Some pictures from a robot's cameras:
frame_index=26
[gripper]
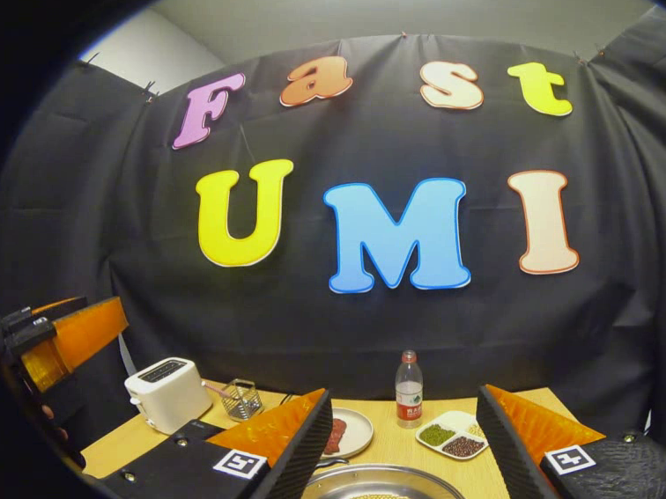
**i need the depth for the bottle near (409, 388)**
515 mm.

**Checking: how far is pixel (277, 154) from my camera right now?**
740 mm.

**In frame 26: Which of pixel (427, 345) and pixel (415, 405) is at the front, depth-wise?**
Pixel (415, 405).

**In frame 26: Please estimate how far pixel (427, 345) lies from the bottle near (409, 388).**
153 mm.

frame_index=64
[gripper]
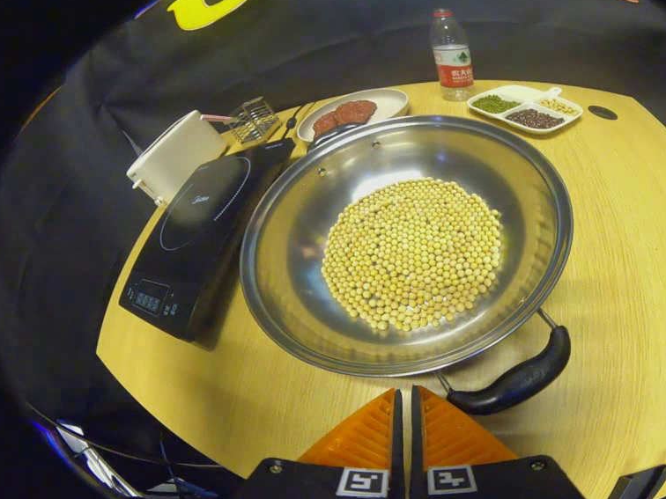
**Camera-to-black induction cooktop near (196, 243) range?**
330 mm.

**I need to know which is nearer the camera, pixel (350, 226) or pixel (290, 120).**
Pixel (350, 226).

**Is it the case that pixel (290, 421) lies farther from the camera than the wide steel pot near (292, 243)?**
No.

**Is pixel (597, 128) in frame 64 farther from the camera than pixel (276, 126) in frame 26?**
No.

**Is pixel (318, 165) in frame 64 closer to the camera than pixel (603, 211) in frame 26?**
Yes.

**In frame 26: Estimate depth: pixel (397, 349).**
653 mm.

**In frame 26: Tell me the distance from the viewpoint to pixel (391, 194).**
664 mm.

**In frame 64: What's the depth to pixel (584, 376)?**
118 mm.

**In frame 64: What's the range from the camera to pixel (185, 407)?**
258 mm.

